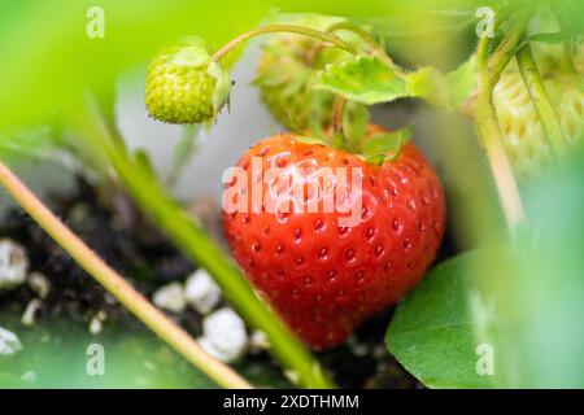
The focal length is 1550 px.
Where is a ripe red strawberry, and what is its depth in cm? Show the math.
Position in the image: (328, 250)
Edges: (238, 261), (443, 212)
Apparent span = √((443 - 238)² + (261 - 212)²) = 211 px
Actual span ≈ 3.3 cm
Distance from the camera = focal length · actual span / apparent span = 1550 · 3.3 / 211 = 24.2 cm
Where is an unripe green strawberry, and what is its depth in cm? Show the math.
Position in the image: (299, 75)
Edges: (290, 129), (310, 16)
Apparent span = √((310 - 290)² + (129 - 16)²) = 115 px
Actual span ≈ 1.9 cm
Distance from the camera = focal length · actual span / apparent span = 1550 · 1.9 / 115 = 25.6 cm
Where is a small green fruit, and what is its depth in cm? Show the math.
Position in the image: (186, 84)
Edges: (146, 104), (221, 68)
Apparent span = √((221 - 146)² + (104 - 68)²) = 83 px
Actual span ≈ 1.2 cm
Distance from the camera = focal length · actual span / apparent span = 1550 · 1.2 / 83 = 22.4 cm
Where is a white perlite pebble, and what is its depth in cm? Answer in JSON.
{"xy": [223, 335], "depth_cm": 27.6}
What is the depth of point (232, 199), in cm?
24.6
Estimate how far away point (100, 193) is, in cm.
29.5
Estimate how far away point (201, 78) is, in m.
0.218
